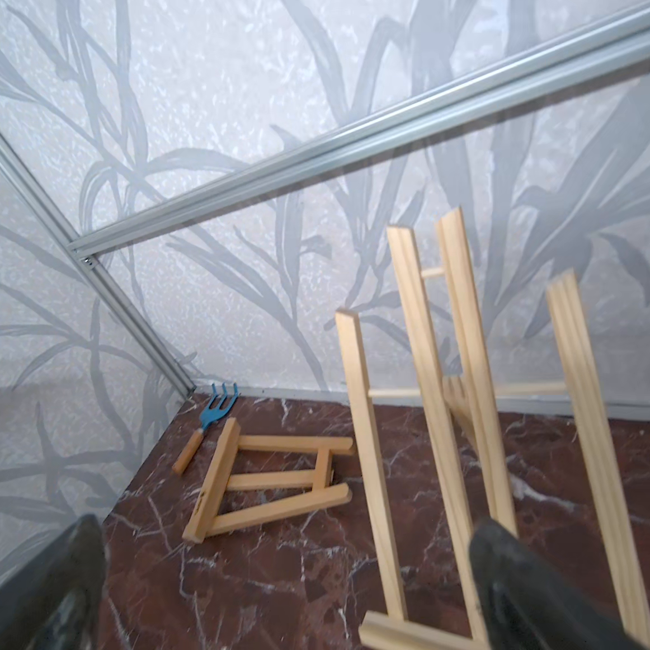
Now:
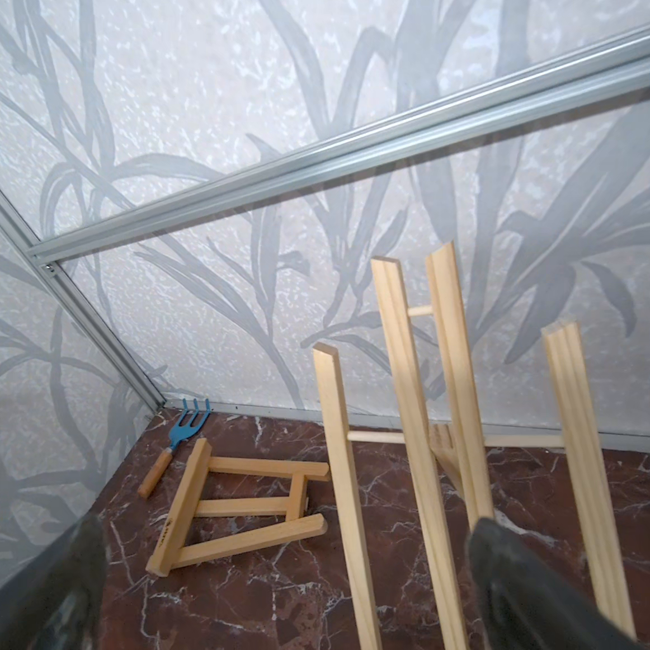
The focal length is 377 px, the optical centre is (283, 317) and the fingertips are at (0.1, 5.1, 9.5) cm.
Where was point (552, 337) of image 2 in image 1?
[553, 288]
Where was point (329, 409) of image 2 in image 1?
[350, 370]
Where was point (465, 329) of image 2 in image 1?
[474, 289]
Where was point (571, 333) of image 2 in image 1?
[570, 283]
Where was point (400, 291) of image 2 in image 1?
[413, 255]
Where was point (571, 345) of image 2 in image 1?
[566, 292]
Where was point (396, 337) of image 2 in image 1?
[411, 298]
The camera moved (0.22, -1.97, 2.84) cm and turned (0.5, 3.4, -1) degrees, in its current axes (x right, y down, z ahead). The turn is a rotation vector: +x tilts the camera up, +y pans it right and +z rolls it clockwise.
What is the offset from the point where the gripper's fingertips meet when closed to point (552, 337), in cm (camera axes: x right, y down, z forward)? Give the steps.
Match in image 1: (553, 288)
Lens distortion: small
Without the rotation = (553, 288) rotated by (-0.5, -3.4, 1) degrees = (521, 297)
Parallax in y = 297 - 337 = -40 px
Pixels from centre = 297 - 317 = -20 px
Depth = (focal length × move down - pixels from centre × move ahead) / parallax = (377 × (-1.97) - (-20) × 2.84) / (-40) = (-742.69 - (-56.8)) / (-40) = -685.89 / (-40) = 17.1 cm
Right of the camera = (x - centre x) × depth / focal length = (552 - 283) × 17.1 / 377 = 12.2 cm
Down from the camera = (y - centre y) × depth / focal length = (337 - 317) × 17.1 / 377 = 0.9 cm
Offset = (right, down, depth) - fingertips = (12.2, 0.9, 17.1) - (0.1, 5.1, 9.5) = (12.1, -4.2, 7.6) cm
Between the fingers? no
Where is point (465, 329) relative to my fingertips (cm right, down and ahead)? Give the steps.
Match in image 1: (474, 289)
Lens distortion: small
Without the rotation = (474, 289) rotated by (-0.5, -3.4, 1) degrees = (447, 296)
Parallax in y = 296 - 329 = -33 px
Pixels from centre = 296 - 317 = -21 px
Depth = (focal length × move down - pixels from centre × move ahead) / parallax = (377 × (-1.97) - (-21) × 2.84) / (-33) = (-742.69 - (-59.64)) / (-33) = -683.05 / (-33) = 20.7 cm
Right of the camera = (x - centre x) × depth / focal length = (465 - 283) × 20.7 / 377 = 10.0 cm
Down from the camera = (y - centre y) × depth / focal length = (329 - 317) × 20.7 / 377 = 0.7 cm
Offset = (right, down, depth) - fingertips = (10.0, 0.7, 20.7) - (0.1, 5.1, 9.5) = (9.9, -4.4, 11.2) cm
Between the fingers? no
